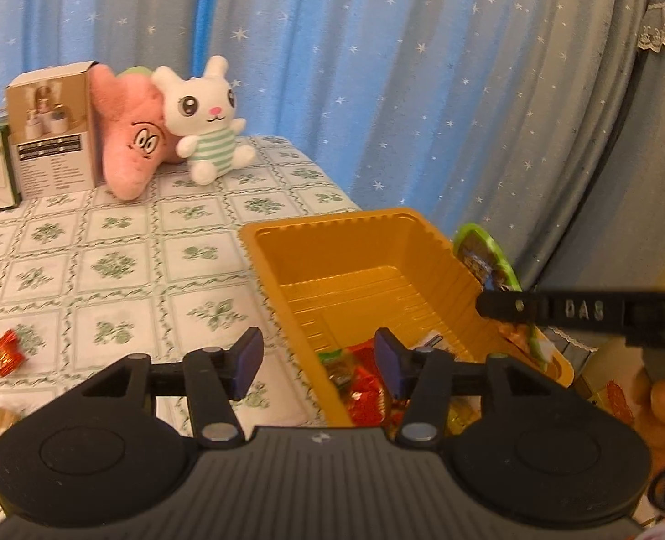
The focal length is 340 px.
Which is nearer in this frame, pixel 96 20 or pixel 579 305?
pixel 579 305

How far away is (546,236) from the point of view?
3.350 ft

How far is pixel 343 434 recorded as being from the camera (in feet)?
0.202

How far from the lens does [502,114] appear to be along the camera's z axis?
810 mm

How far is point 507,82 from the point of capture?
2.403ft

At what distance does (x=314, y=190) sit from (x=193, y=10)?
16.43 inches

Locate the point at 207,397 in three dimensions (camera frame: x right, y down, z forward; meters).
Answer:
(-0.029, 0.030, 0.072)

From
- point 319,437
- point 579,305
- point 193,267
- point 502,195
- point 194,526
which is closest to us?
point 194,526

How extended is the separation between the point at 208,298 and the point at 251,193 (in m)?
0.210

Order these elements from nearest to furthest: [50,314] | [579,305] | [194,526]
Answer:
1. [194,526]
2. [579,305]
3. [50,314]

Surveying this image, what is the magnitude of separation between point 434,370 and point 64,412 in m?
0.093

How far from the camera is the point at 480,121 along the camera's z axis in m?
0.815

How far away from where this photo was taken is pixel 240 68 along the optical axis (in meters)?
0.557

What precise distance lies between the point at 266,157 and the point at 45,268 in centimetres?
41.7

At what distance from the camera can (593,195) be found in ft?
2.754

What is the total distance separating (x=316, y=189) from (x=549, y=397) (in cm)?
47.7

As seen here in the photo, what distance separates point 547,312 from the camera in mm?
139

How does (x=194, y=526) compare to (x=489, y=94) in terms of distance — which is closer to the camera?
(x=194, y=526)

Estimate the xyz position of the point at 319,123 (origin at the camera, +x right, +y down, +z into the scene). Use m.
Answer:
(-0.030, -0.338, 0.737)

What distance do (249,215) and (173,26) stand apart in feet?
1.332

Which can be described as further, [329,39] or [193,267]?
[329,39]

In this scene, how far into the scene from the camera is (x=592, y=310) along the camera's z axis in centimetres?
11.2

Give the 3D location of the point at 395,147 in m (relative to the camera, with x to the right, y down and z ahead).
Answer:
(0.155, -0.299, 0.787)
